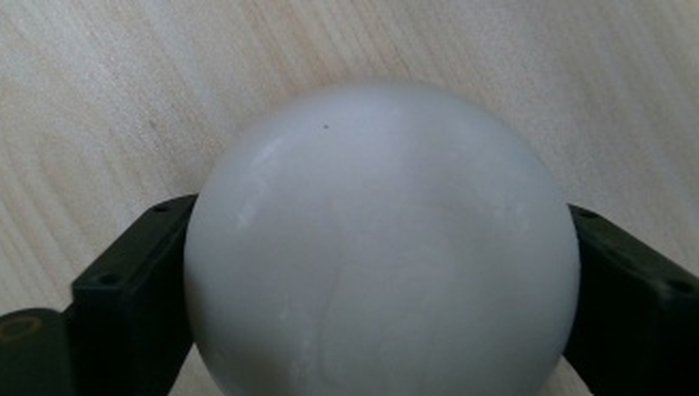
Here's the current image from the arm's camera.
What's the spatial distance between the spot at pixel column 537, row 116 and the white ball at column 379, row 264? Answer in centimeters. 6.1 cm
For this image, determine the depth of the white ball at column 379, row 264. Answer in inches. 2.6 in
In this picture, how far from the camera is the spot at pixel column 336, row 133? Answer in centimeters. 6.8 cm
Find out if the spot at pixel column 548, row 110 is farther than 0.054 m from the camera yes
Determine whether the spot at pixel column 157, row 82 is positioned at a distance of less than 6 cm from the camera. no
